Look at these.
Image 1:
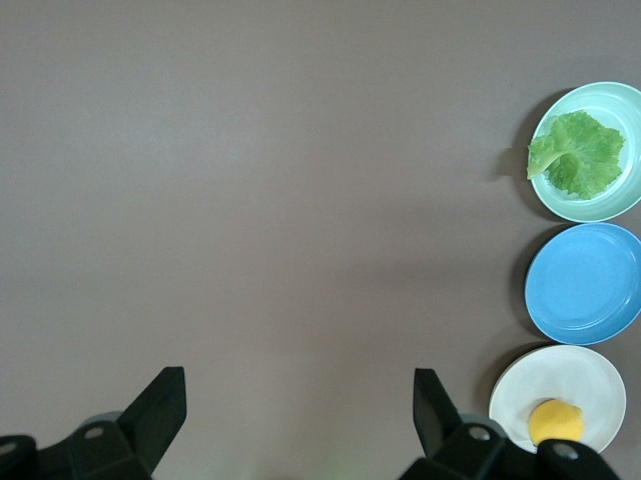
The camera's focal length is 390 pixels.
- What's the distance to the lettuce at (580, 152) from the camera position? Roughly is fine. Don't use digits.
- fifty-six centimetres
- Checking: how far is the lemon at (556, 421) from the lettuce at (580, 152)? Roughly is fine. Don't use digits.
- forty-two centimetres
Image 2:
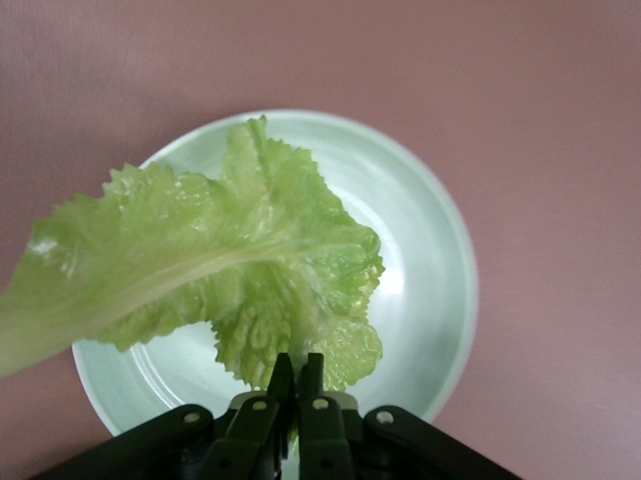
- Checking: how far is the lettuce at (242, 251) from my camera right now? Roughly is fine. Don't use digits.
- fifteen centimetres
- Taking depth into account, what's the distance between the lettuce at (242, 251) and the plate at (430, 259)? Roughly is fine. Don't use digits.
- eleven centimetres
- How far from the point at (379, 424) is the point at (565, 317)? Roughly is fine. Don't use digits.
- twenty-two centimetres
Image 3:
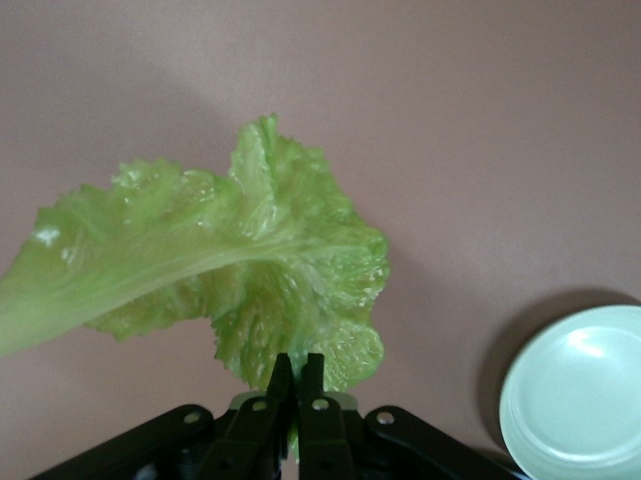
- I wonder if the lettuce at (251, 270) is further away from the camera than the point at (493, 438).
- no
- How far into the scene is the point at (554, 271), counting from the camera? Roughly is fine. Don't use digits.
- thirty-six centimetres
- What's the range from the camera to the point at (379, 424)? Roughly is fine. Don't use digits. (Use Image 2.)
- eleven centimetres
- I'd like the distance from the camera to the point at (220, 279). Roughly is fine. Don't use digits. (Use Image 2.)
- sixteen centimetres
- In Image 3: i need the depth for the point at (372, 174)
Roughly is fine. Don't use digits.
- thirty-five centimetres
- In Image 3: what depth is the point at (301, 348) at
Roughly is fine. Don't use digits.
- sixteen centimetres
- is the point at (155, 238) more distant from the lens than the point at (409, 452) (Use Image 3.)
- yes
